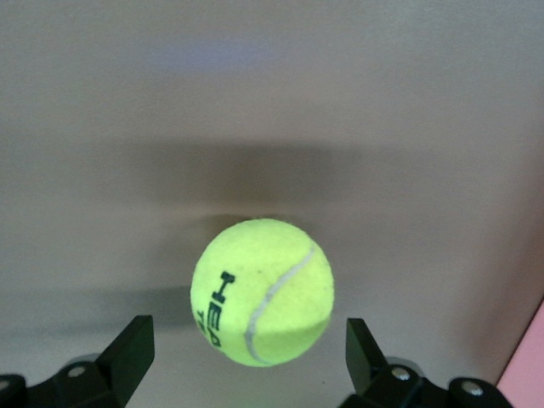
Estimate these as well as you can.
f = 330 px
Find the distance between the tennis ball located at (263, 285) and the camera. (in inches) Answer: about 4.9 in
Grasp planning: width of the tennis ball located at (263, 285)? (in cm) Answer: about 6.0 cm
